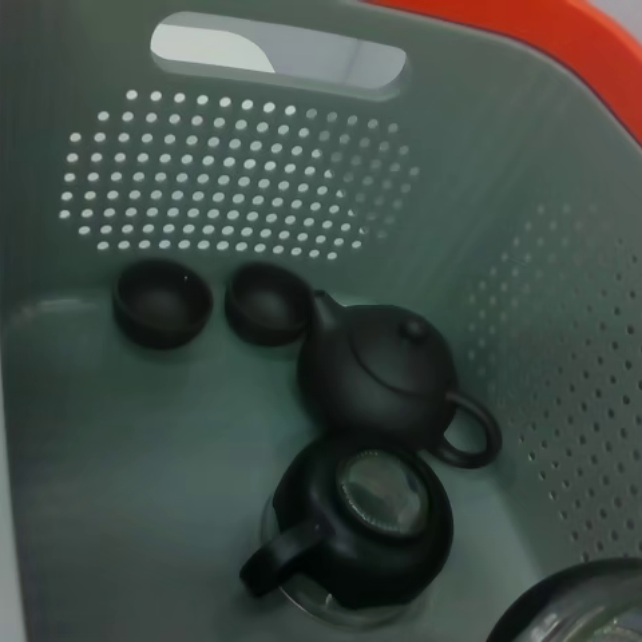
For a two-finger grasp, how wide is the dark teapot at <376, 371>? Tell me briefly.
Approximately 0.062 m.
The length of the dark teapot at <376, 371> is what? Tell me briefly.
Maybe 0.088 m.
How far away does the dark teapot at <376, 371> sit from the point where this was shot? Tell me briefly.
0.378 m or so.
